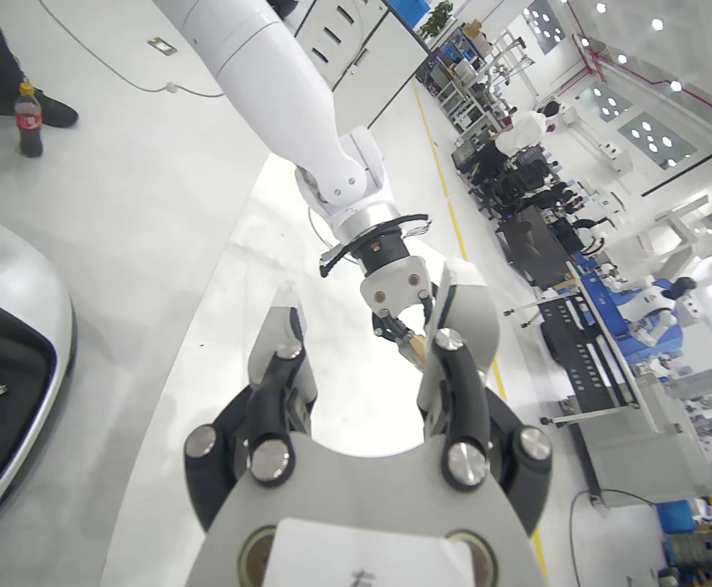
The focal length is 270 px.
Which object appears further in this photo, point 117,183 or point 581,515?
point 581,515

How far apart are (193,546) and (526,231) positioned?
4.14 metres

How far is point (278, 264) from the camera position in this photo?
0.39m

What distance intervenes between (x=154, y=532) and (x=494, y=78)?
651.1cm

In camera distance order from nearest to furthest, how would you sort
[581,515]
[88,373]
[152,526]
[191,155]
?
[152,526], [88,373], [191,155], [581,515]

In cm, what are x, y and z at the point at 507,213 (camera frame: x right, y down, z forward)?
(227.1, -103.8, 402.4)

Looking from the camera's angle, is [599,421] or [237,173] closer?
[237,173]

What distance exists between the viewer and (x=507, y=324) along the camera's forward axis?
248.9 cm

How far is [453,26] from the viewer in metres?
4.39

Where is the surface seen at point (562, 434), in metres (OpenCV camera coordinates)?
(1.671, 1.265, 2.083)

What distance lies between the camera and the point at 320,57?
1.83 m

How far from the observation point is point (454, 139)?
522.9 cm

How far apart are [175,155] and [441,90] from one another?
18.884 feet

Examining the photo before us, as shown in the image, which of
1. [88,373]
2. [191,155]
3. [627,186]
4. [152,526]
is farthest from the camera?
[627,186]

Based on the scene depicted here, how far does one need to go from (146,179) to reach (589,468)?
3.62 metres

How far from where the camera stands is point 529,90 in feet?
16.18

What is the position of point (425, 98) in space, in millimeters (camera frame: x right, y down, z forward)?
(1329, -3638, 5176)

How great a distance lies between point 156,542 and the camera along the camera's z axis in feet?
0.62

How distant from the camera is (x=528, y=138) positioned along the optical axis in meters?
3.23

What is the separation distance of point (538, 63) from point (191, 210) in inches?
257.79

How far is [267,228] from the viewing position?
407 millimetres

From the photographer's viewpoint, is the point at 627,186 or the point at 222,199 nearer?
the point at 222,199

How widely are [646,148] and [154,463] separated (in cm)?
738.1
